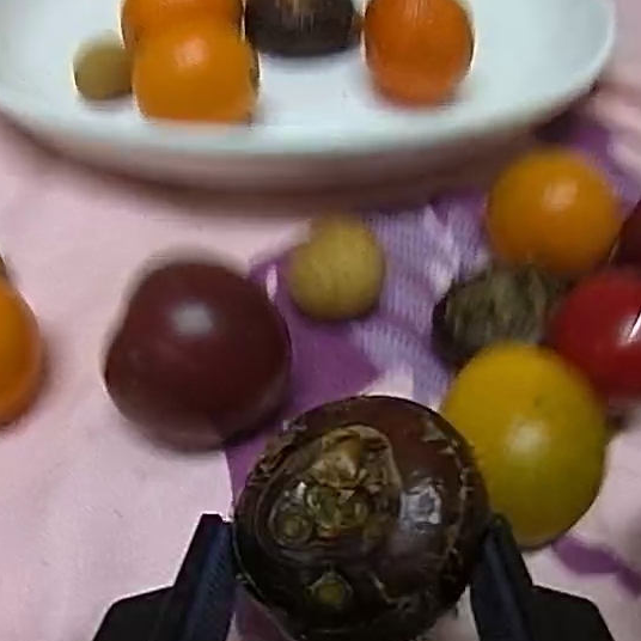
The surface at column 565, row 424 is three centimetres above the tabletop.
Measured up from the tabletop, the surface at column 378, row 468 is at five centimetres.
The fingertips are two centimetres off the tabletop.
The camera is fifteen centimetres above the tabletop.
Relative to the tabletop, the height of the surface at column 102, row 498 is zero centimetres.
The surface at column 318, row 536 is five centimetres above the tabletop.
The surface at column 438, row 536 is five centimetres above the tabletop.
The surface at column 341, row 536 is five centimetres above the tabletop.
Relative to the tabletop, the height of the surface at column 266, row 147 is three centimetres.
